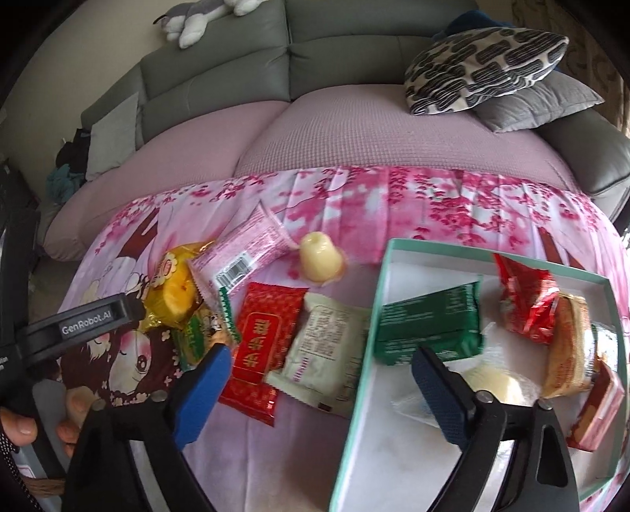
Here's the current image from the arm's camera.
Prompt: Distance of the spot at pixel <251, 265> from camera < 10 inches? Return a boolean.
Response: true

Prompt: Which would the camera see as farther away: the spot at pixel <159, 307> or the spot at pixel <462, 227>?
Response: the spot at pixel <462, 227>

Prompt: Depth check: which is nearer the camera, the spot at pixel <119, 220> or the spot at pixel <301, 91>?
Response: the spot at pixel <119, 220>

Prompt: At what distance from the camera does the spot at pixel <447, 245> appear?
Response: 7.1 inches

